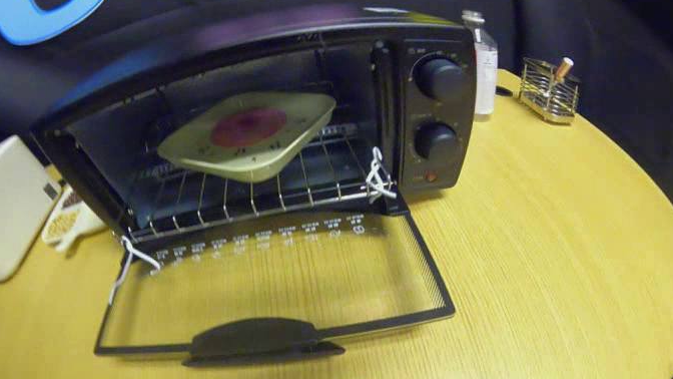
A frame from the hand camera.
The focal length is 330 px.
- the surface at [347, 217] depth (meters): 0.31
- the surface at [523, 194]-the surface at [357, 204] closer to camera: surface at [357, 204]
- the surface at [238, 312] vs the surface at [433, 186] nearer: surface at [238, 312]
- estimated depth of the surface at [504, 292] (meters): 0.23
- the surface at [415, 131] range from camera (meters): 0.24
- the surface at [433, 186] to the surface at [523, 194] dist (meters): 0.12
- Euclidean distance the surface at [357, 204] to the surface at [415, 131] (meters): 0.08
